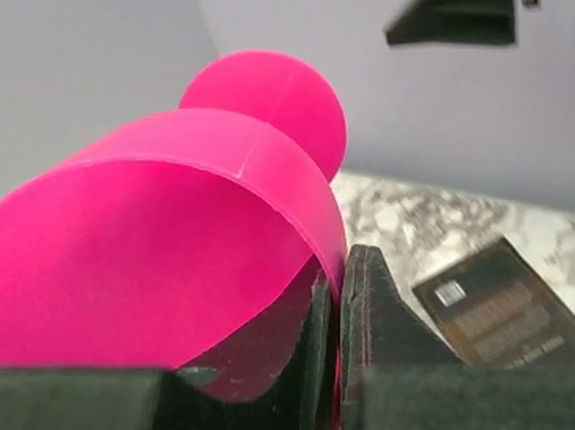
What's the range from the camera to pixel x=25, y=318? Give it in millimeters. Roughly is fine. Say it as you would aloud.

One hundred fifty-five millimetres.

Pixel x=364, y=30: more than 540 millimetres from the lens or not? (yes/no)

Yes.

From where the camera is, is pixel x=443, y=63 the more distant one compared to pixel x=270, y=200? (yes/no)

Yes.

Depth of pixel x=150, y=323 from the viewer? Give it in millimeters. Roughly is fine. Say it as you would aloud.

One hundred seventy-seven millimetres.

